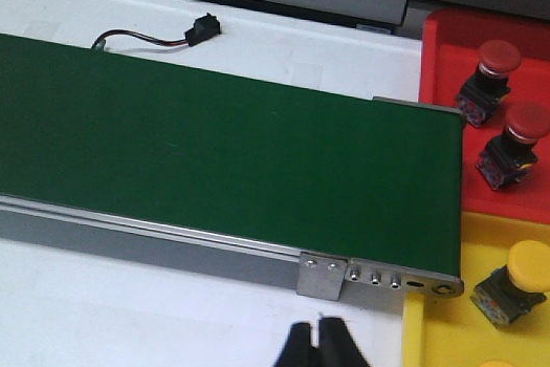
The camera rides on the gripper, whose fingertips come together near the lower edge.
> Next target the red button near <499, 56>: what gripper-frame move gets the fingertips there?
15.6 cm right, then 4.5 cm up, then 37.8 cm forward
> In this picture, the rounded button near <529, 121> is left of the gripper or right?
right
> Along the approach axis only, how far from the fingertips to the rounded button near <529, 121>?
around 31.9 cm
